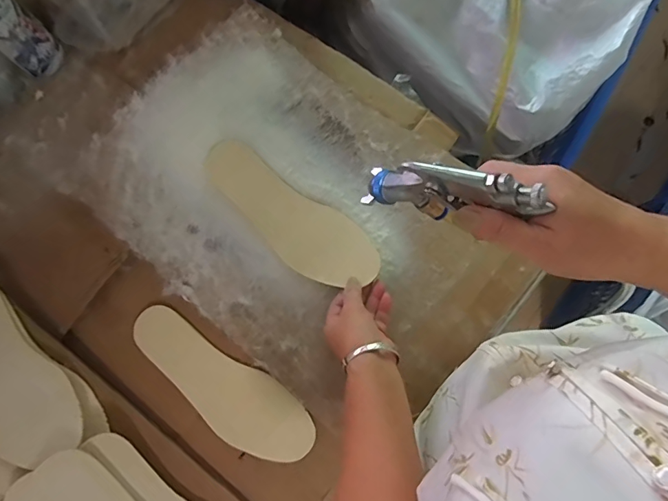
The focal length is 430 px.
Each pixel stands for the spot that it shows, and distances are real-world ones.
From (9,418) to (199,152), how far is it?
0.372 m

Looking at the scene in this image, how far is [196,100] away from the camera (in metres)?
0.581

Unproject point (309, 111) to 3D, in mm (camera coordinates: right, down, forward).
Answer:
(-34, -192, 597)

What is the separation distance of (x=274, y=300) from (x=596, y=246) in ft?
1.243

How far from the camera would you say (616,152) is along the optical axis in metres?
1.383

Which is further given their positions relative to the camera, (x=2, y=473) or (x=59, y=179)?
(x=59, y=179)

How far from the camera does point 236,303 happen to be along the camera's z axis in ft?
1.803

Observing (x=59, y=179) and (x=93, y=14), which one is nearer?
(x=59, y=179)

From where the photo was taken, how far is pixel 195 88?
23.01 inches

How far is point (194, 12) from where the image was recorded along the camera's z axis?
62.8 cm

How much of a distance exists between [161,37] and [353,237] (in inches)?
16.13

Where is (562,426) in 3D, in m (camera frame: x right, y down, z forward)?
(0.130, 0.100, 0.244)

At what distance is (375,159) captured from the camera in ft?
1.910

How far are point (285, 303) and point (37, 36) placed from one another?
0.517m

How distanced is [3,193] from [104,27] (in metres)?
0.281

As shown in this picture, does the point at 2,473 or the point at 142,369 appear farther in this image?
the point at 142,369

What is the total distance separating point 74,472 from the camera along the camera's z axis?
462mm

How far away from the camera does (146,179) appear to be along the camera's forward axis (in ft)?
1.859

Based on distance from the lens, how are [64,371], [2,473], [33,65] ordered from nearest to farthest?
[2,473] < [64,371] < [33,65]

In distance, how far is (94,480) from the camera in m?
0.468

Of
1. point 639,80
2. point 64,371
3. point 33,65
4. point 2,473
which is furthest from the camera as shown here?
point 639,80

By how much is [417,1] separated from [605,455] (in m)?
0.623

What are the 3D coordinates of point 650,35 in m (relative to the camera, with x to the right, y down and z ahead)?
(1.039, -0.706, 1.413)
